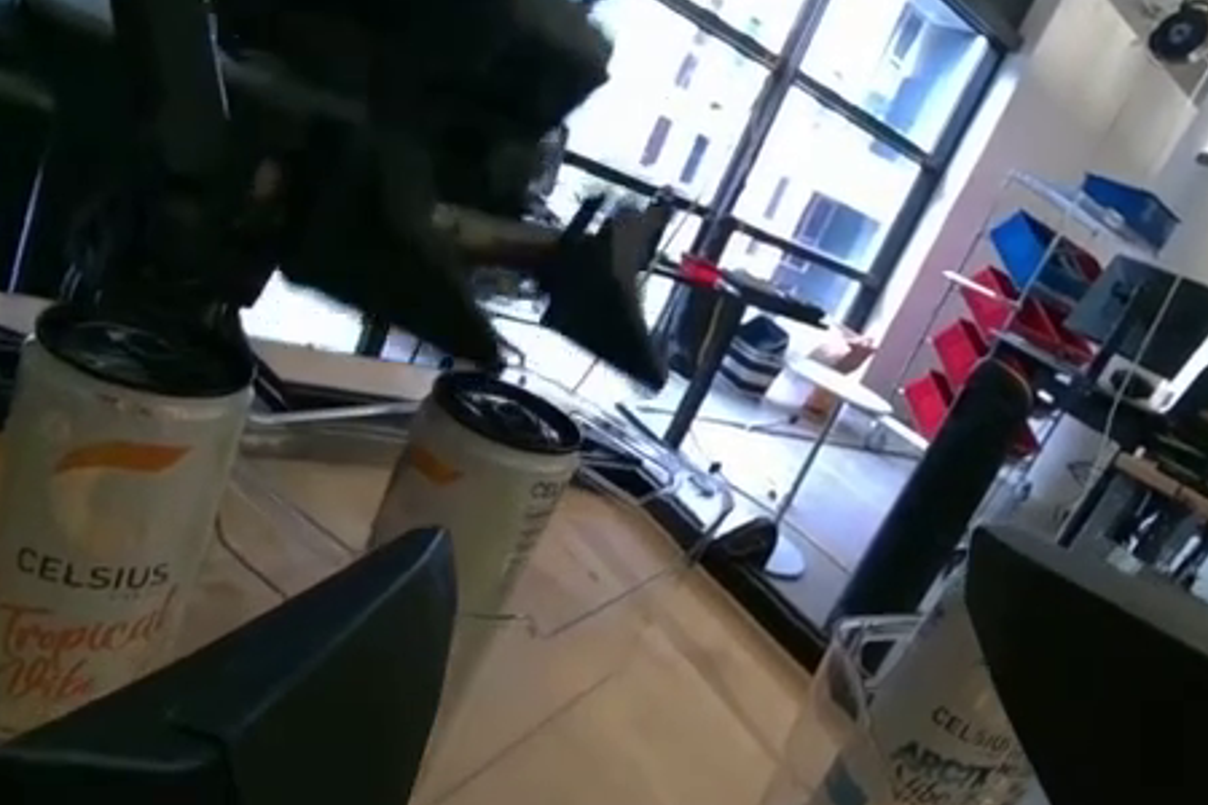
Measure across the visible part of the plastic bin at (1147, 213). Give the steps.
Real size: about 48.1 cm
Edge pixels: (1094, 175), (1170, 235)
Apparent size = sqrt((1170 - 1094)^2 + (235 - 175)^2) = 97 px
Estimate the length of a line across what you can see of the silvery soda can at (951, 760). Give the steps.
Real size: about 6.9 cm
Edge pixels: (868, 715), (1012, 793)
Apparent size = sqrt((1012 - 868)^2 + (793 - 715)^2) = 164 px
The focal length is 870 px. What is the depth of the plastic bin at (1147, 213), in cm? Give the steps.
Depth = focal length * real size / apparent size = 870 * 48.1 / 97 = 431.4 cm
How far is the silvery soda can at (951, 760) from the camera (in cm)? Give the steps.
Depth = focal length * real size / apparent size = 870 * 6.9 / 164 = 36.6 cm
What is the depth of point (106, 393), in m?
0.217
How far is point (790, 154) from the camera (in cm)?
437.9
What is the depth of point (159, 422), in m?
0.225
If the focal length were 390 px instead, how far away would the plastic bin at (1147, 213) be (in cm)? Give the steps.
Depth = focal length * real size / apparent size = 390 * 48.1 / 97 = 193.4 cm
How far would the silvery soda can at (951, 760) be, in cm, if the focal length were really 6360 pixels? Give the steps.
Depth = focal length * real size / apparent size = 6360 * 6.9 / 164 = 267.6 cm
